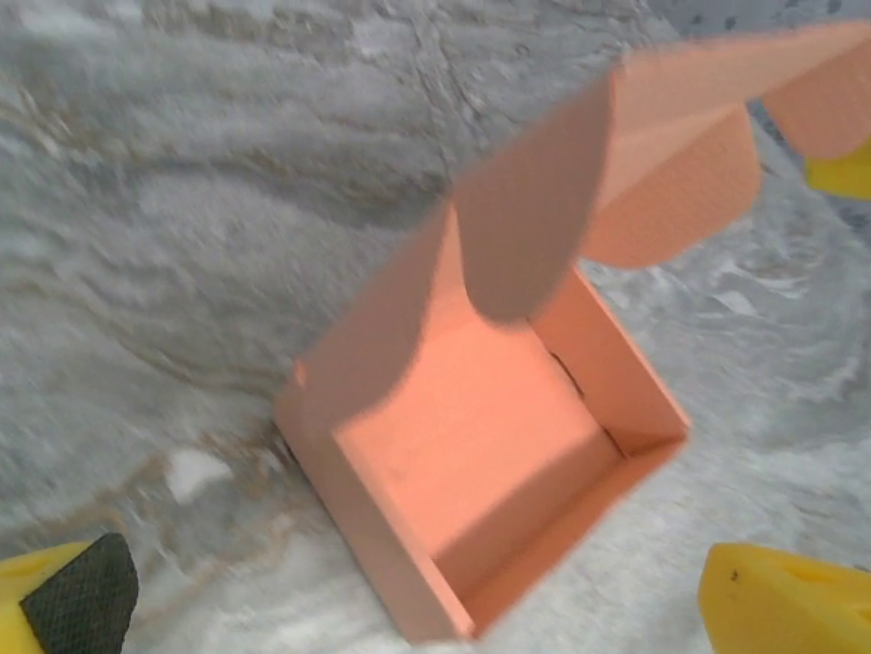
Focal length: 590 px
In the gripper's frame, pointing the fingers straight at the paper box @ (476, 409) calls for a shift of 3.0 centimeters right and 6.4 centimeters down.
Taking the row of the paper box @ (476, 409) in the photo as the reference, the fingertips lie below it.
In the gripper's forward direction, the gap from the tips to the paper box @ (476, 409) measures 16.2 centimeters.
